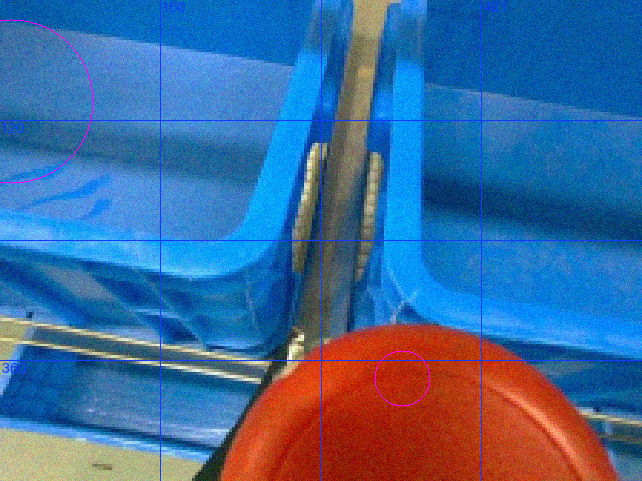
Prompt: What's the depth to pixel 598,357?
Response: 0.161m.

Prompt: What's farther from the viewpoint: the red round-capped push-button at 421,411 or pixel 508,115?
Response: Pixel 508,115.

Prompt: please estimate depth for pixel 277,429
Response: 0.057m.

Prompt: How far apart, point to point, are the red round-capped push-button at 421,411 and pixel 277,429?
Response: 0.021m.

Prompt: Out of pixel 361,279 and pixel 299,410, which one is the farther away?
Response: Pixel 361,279.

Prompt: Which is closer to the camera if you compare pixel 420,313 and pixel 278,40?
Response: Pixel 420,313.

